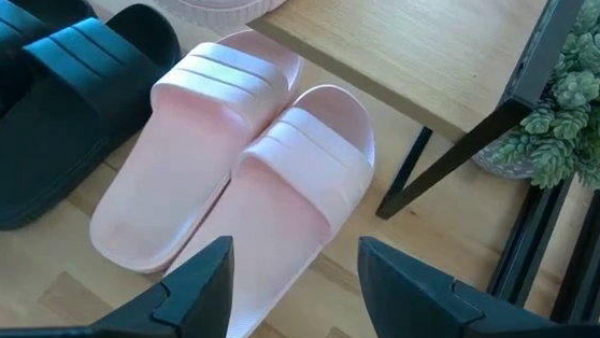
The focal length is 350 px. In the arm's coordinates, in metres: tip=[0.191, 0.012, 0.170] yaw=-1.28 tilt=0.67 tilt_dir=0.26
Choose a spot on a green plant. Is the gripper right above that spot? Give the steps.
Green plant: pixel (563, 138)
Spot straight below the gripper: (281, 283)
Gap right in the picture ≈ 0.192 m
Gap up in the picture ≈ 0.093 m
Picture right, in the arm's axes = (cos(yaw), sin(yaw)) = (cos(-1.28), sin(-1.28)) = (0.287, -0.958)
Picture up, in the arm's axes = (-sin(yaw), cos(yaw)) = (0.958, 0.287)
Move = gap right × picture right + gap up × picture up = 0.192 × (0.287, -0.958) + 0.093 × (0.958, 0.287) = (0.144, -0.157) m
Target = tip + move = (0.191, 0.012) + (0.144, -0.157) = (0.335, -0.145) m
Length of the move = √(0.144² + (-0.157)²) = 0.213 m
Lined up (within 0.02 m)? 0.213 ≥ 0.02, so no
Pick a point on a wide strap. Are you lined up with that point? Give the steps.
Wide strap: pixel (302, 150)
Spot straight below the gripper: (281, 283)
Gap right in the picture ≈ 0.015 m
Gap up in the picture ≈ 0.096 m
Picture right, in the arm's axes = (cos(yaw), sin(yaw)) = (cos(-1.28), sin(-1.28)) = (0.287, -0.958)
Picture up, in the arm's axes = (-sin(yaw), cos(yaw)) = (0.958, 0.287)
Move = gap right × picture right + gap up × picture up = 0.015 × (0.287, -0.958) + 0.096 × (0.958, 0.287) = (0.096, 0.013) m
Target = tip + move = (0.191, 0.012) + (0.096, 0.013) = (0.287, 0.025) m
Length of the move = √(0.096² + 0.013²) = 0.097 m
Lined up (within 0.02 m)? 0.097 ≥ 0.02, so no
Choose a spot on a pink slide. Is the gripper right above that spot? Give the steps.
Pink slide: pixel (226, 89)
Spot straight below the gripper: (281, 283)
Gap right in the picture ≈ -0.045 m
Gap up in the picture ≈ 0.148 m
Picture right, in the arm's axes = (cos(yaw), sin(yaw)) = (cos(-1.28), sin(-1.28)) = (0.287, -0.958)
Picture up, in the arm's axes = (-sin(yaw), cos(yaw)) = (0.958, 0.287)
Move = gap right × picture right + gap up × picture up = -0.045 × (0.287, -0.958) + 0.148 × (0.958, 0.287) = (0.129, 0.086) m
Target = tip + move = (0.191, 0.012) + (0.129, 0.086) = (0.320, 0.098) m
Length of the move = √(0.129² + 0.086²) = 0.155 m
Lined up (within 0.02 m)? 0.155 ≥ 0.02, so no
